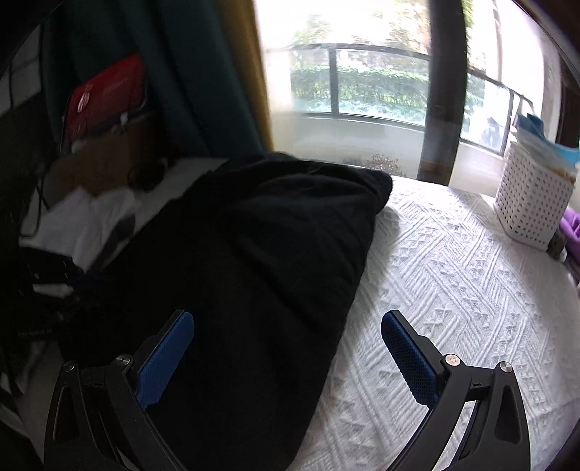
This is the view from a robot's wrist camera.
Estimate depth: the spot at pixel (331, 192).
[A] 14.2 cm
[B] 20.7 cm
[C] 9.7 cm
[B]
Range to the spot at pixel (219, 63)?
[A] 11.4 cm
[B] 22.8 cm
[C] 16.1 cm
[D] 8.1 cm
[B]
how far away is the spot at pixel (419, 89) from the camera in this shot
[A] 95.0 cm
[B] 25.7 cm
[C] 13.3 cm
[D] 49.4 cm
[B]
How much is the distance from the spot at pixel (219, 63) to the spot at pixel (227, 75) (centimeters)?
2.3 cm
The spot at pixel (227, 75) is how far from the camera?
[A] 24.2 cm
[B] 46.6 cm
[A]
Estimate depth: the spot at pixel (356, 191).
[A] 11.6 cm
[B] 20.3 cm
[B]
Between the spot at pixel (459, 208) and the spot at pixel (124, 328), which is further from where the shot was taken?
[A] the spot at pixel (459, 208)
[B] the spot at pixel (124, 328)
[A]
